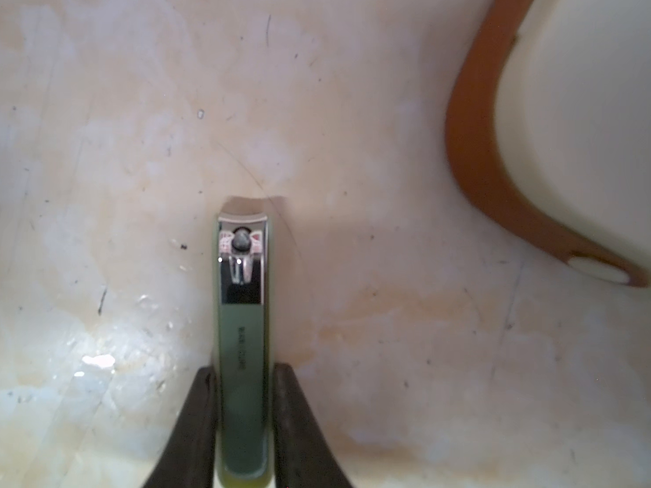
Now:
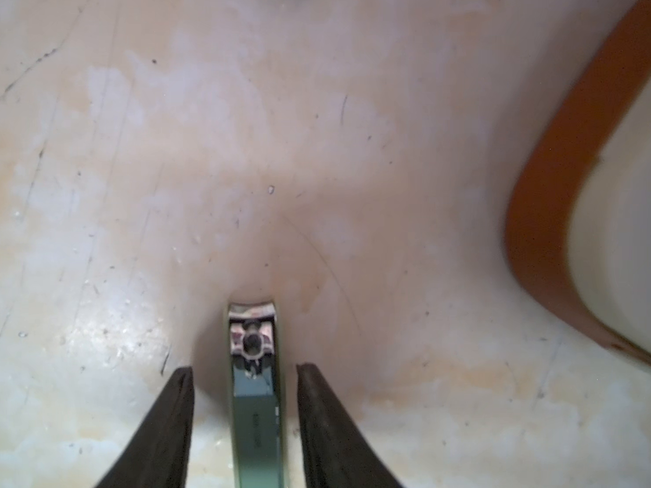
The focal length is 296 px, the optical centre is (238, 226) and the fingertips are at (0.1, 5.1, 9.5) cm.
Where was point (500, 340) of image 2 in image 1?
[455, 264]
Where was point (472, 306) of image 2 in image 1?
[421, 228]
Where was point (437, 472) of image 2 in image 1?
[402, 420]
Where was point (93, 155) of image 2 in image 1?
[27, 90]
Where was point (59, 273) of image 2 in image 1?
out of view
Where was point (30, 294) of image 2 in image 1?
out of view
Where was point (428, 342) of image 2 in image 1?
[377, 269]
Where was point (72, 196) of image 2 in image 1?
[7, 131]
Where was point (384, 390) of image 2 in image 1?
[334, 324]
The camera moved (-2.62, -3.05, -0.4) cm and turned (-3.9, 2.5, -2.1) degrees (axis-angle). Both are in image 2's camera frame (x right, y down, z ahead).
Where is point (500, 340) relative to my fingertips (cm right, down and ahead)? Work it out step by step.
Same point in image 1: (455, 264)
Lens distortion: small
Corrected for the turn = (455, 264) rotated by (3.9, -2.5, 2.1) degrees = (433, 250)
Disparity in y = 250 − 340 = -90 px
Pixels from centre = 250 − 226 = 24 px
Depth = (focal length × move down − pixels from centre × move ahead) / disparity = (296 × (-3.05) − 24 × (-0.4)) / (-90) = (-902.8 − (-9.6)) / (-90) = -893.2 / (-90) = 9.9 cm
Right of the camera ≈ 8.8 cm
Down from the camera ≈ 3.6 cm
Offset = (right, down, depth) − fingertips = (8.8, 3.6, 9.9) − (0.1, 5.1, 9.5) = (8.7, -1.5, 0.4) cm
Would the fingertips close on that exact spot? no
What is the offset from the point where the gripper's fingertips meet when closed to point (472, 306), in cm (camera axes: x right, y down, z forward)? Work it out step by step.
Same point in image 1: (421, 228)
Lens distortion: small
Corrected for the turn = (421, 228) rotated by (3.9, -2.5, 2.1) degrees = (404, 214)
Disparity in y = 214 − 306 = -92 px
Pixels from centre = 214 − 226 = -12 px
Depth = (focal length × move down − pixels from centre × move ahead) / disparity = (296 × (-3.05) − (-12) × (-0.4)) / (-92) = (-902.8 − 4.8) / (-92) = -907.6 / (-92) = 9.9 cm
Right of the camera ≈ 7.8 cm
Down from the camera ≈ 2.5 cm
Offset = (right, down, depth) − fingertips = (7.8, 2.5, 9.9) − (0.1, 5.1, 9.5) = (7.7, -2.6, 0.4) cm
Would the fingertips close on that exact spot? no
